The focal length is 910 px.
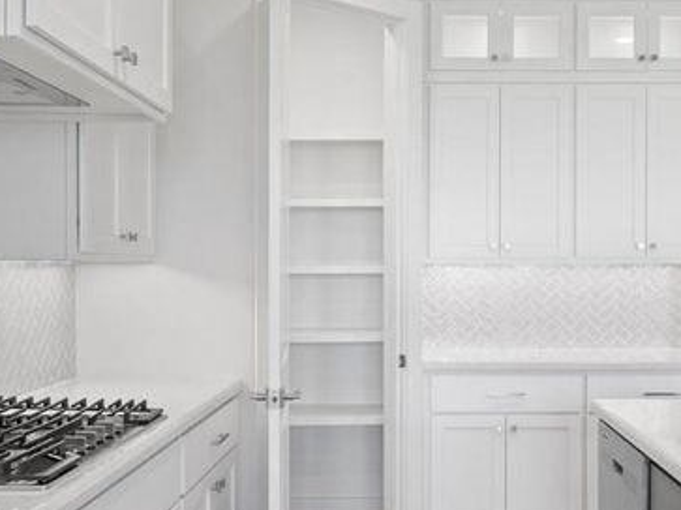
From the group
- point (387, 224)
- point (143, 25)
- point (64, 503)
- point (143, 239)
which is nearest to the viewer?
point (64, 503)

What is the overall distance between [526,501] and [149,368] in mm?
1832

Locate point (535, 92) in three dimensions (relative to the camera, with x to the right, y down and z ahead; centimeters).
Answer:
(95, -78, 434)

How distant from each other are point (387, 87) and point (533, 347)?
1578 mm

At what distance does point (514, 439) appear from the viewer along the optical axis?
13.4ft

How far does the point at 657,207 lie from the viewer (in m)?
4.28

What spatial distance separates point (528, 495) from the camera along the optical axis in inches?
160

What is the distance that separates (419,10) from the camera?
4.08 meters

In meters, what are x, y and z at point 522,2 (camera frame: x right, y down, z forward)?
(0.88, -1.22, 4.35)

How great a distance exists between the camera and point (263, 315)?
11.0 ft

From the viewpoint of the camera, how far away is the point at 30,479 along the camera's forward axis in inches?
69.4

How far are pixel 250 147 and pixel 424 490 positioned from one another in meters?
1.75

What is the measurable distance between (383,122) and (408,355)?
1.21m

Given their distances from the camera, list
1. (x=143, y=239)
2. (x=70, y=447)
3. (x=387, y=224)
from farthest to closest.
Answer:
1. (x=387, y=224)
2. (x=143, y=239)
3. (x=70, y=447)

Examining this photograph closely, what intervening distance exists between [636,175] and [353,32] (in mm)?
1634

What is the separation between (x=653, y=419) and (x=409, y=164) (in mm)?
1870

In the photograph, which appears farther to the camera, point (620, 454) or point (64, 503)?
point (620, 454)

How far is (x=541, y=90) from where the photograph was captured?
4.33 meters

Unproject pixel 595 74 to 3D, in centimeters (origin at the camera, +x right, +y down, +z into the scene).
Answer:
(124, -87, 431)

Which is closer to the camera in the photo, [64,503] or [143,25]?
[64,503]

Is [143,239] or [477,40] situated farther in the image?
[477,40]

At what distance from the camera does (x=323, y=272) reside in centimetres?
463

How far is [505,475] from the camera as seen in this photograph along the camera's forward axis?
13.4ft
